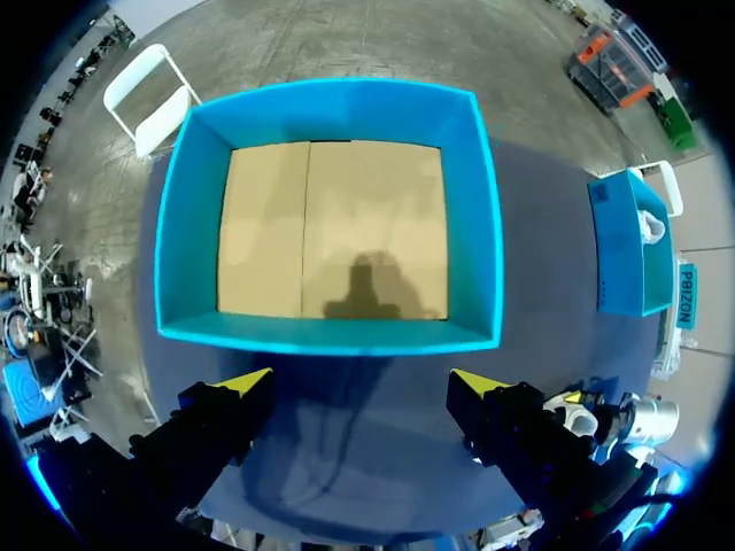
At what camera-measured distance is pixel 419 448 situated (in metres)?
0.348

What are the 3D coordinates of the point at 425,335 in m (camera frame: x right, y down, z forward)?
(0.065, 0.058, 0.249)

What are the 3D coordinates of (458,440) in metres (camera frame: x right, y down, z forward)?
(0.173, 0.291, 0.351)

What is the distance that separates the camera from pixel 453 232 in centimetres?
32.2

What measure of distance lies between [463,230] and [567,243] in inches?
11.48

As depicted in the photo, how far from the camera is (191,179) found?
9.55 inches

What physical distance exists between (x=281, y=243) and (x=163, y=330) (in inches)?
8.09

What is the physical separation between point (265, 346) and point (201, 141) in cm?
29.6

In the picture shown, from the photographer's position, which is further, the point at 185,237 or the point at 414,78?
the point at 414,78

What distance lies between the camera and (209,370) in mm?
339

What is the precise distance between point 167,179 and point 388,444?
1.678 ft

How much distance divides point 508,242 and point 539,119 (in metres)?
1.781

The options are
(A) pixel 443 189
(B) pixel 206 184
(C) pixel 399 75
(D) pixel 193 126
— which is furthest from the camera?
(C) pixel 399 75

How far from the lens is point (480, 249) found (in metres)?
0.242

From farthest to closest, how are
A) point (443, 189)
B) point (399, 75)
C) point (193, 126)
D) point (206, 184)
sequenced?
point (399, 75) → point (443, 189) → point (206, 184) → point (193, 126)

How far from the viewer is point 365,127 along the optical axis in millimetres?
305

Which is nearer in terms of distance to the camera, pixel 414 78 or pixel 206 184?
pixel 206 184

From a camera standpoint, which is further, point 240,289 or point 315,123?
point 240,289

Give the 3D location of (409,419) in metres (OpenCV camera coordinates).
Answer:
(0.074, 0.227, 0.348)

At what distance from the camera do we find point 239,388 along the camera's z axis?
79 mm

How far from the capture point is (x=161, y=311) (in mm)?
203

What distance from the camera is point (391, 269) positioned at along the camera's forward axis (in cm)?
34.3

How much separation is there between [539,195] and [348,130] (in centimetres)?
36.5
